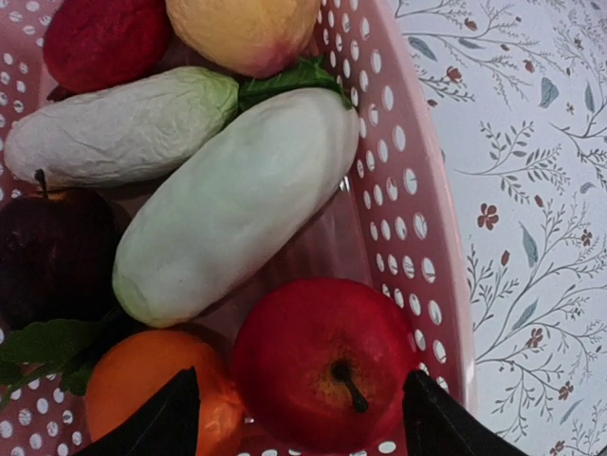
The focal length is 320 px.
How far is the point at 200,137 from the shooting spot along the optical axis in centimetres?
13.1

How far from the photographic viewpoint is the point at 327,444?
9.7 cm

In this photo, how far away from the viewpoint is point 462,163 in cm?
17.6

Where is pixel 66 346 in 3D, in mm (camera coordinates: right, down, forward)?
(-94, 49, 101)

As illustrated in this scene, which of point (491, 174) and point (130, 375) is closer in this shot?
point (130, 375)

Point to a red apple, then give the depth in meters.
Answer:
(322,361), 0.101 meters

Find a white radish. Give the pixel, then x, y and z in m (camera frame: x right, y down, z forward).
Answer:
(237, 209), at (-0.023, -0.005, 0.115)

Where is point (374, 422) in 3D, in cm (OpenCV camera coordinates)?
(2.6, 6.9, 9.6)

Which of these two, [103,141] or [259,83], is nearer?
[103,141]

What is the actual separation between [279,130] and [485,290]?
0.153m

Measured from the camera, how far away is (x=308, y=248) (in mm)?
169

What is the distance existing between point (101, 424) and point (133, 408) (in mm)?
19

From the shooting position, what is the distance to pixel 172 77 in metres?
0.125

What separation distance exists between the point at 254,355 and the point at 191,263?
0.041 m

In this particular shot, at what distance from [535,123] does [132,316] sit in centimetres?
27.0

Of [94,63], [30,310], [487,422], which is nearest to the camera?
[30,310]

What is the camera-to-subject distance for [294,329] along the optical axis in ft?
0.344

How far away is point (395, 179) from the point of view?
11.3 cm

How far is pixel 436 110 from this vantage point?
0.580 feet
